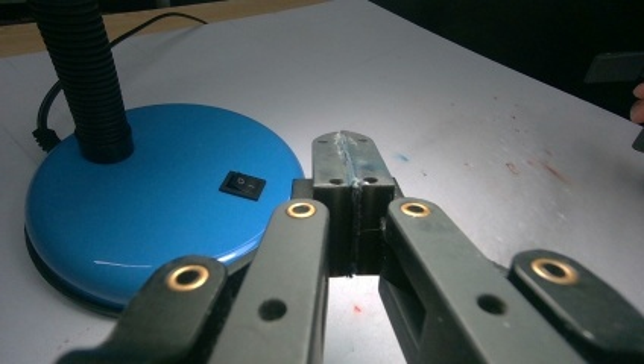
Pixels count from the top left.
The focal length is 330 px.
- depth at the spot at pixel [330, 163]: 0.101 m
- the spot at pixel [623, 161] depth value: 0.348 m
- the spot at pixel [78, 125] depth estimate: 0.156 m
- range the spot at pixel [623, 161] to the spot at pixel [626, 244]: 0.147 m
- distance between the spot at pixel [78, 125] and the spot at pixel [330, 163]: 0.133 m
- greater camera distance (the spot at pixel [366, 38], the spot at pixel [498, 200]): the spot at pixel [366, 38]
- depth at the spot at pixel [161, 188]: 0.167 m
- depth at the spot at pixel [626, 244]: 0.252 m
